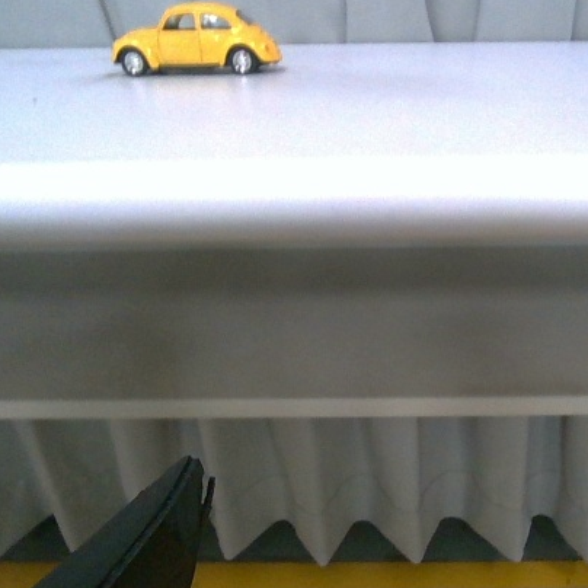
Query: Exercise: find the lateral displacement from the fingertips to the yellow toy car near [198, 41]. Give it in centimetres.
Result: left 12.7 cm
Query: Quick check: fingertips to the yellow toy car near [198, 41], along the approach axis, how far? Give it in centimetres.
Result: 37.3 cm
Query: In the wrist image, what vertical offset does the yellow toy car near [198, 41] have from the end effector's pointing axis? Give it in centimetres.
Result: up 4.3 cm
